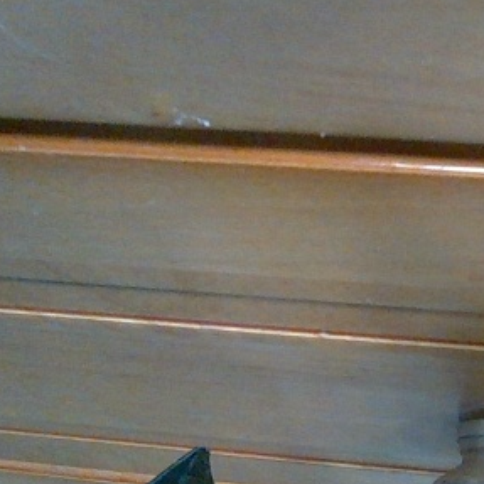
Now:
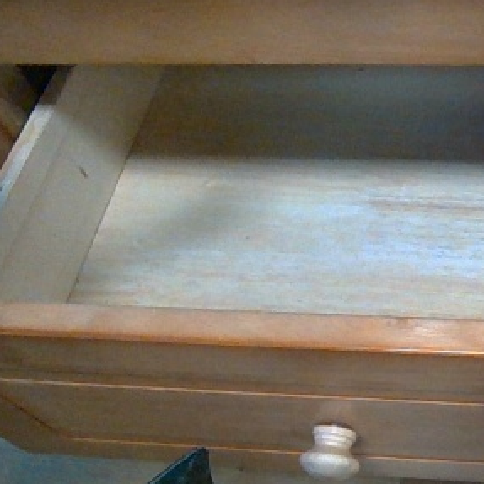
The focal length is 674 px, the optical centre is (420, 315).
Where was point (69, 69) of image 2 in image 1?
out of view
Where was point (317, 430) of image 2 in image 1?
moved
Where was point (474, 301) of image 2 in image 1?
out of view
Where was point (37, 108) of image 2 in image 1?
out of view
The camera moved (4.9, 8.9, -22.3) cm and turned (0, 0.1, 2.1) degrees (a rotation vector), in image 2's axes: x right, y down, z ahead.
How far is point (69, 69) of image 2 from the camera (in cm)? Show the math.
Match in image 1: out of view, so can't triangulate
Depth ≈ 34.3 cm
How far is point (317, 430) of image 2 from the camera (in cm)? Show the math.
Match in image 1: it moved, so can't triangulate
Depth ≈ 27.4 cm
